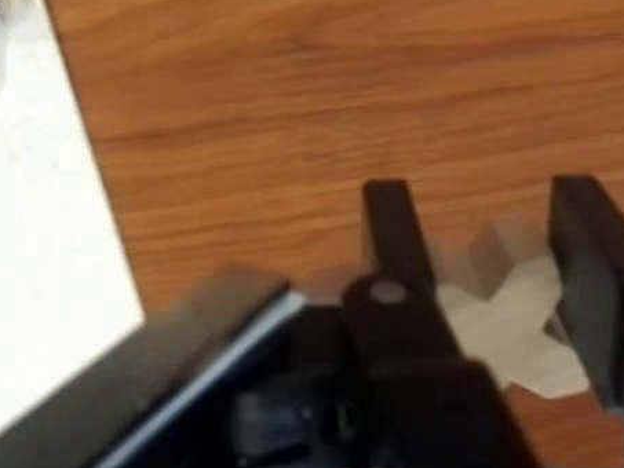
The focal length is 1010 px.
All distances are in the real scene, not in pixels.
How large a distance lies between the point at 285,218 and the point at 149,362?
8.51 inches

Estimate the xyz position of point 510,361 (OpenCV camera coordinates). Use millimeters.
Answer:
(33, 21, 170)

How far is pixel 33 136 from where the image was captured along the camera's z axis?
44.93 inches

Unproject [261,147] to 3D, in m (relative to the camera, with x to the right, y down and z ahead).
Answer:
(-0.016, -0.027, 0.319)

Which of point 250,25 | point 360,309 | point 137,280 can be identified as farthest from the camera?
point 137,280

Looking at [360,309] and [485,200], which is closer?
[360,309]

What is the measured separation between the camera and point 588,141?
305mm

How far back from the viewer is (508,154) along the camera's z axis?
0.31 m

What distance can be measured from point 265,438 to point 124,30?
0.21m

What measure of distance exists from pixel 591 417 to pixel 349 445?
0.24m

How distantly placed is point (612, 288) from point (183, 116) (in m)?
0.20

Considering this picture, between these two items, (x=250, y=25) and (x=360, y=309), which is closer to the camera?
(x=360, y=309)

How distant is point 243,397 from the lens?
4.58 inches

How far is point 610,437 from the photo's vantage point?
35.1cm

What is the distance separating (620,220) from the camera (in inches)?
5.96

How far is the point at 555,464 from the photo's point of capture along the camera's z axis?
358 millimetres

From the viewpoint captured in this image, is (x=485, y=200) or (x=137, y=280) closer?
(x=485, y=200)

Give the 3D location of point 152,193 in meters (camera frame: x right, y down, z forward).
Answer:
(-0.052, -0.014, 0.330)

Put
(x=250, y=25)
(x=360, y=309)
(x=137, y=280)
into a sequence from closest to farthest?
(x=360, y=309), (x=250, y=25), (x=137, y=280)

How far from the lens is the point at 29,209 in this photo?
3.892ft

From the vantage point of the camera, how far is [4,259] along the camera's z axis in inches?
48.17

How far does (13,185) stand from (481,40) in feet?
3.16

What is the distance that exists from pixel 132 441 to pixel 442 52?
0.719 feet
